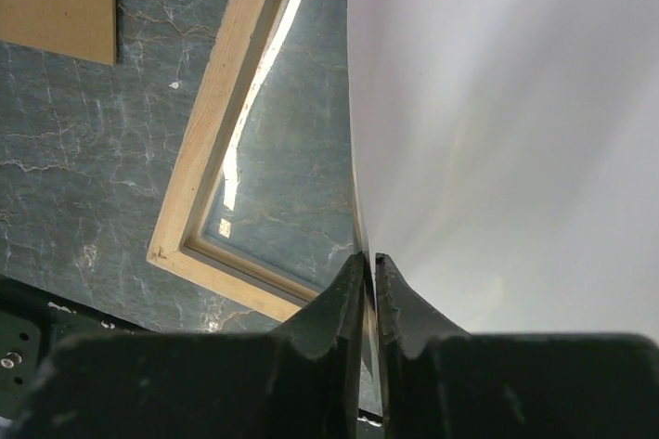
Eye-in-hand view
Check whether the brown board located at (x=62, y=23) sits less than 89 mm away from the jaw tips.
No.
